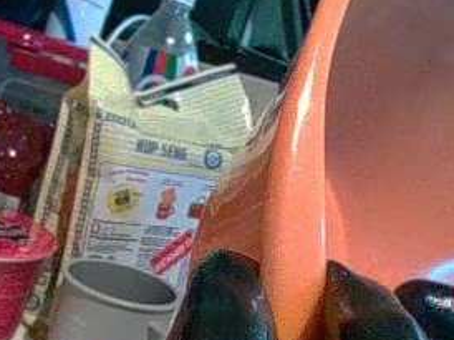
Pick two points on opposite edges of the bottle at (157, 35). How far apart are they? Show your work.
Real span ~ 5.2 cm
Edge pixels: (132, 36), (192, 34)
Apparent span = sqrt((192 - 132)**2 + (36 - 34)**2) = 60 px
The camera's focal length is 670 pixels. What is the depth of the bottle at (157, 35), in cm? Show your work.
Depth = focal length * real span / apparent span = 670 * 5.2 / 60 = 58.1 cm
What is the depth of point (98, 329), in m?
0.424
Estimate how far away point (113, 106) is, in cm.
48.3
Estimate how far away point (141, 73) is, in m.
0.575
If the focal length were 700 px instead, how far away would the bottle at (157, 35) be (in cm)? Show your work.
Depth = focal length * real span / apparent span = 700 * 5.2 / 60 = 60.7 cm
